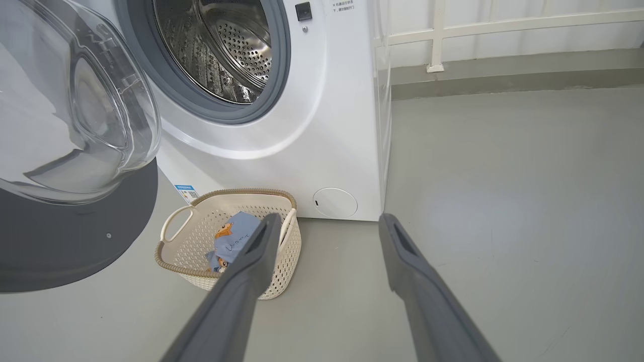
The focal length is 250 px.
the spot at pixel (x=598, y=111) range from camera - 78 cm
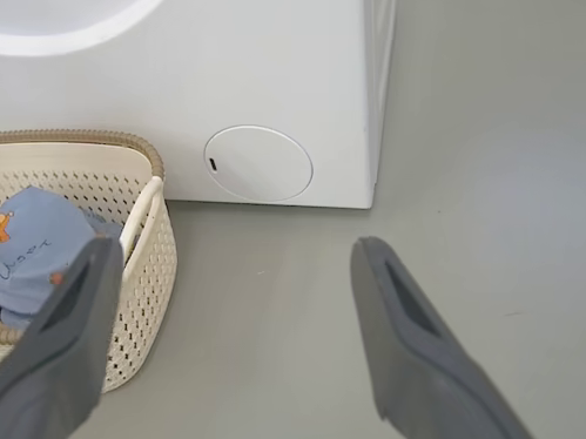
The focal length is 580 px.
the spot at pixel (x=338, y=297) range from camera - 55 cm
